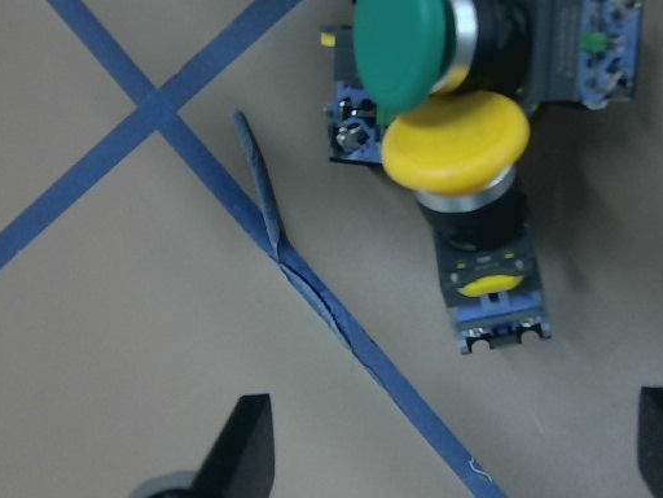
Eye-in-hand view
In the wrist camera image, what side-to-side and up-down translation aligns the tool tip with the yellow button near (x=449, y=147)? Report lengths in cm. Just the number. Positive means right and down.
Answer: 0, -7
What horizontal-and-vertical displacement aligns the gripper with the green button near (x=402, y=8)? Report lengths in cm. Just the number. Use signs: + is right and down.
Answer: -1, -10
